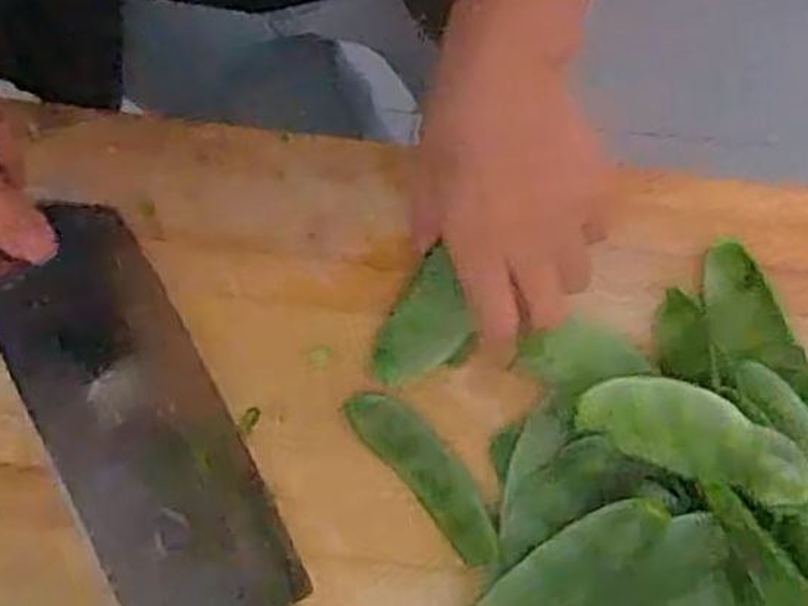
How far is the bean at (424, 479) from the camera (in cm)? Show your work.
Opposite edges: (356, 393), (498, 561)
Actual span ≈ 9.7 cm
Span in the image = √((498 - 356)² + (561 - 393)²) = 220 px
Focal length ≈ 890 px
Depth = focal length · actual span / span in the image = 890 · 9.7 / 220 = 39.2 cm
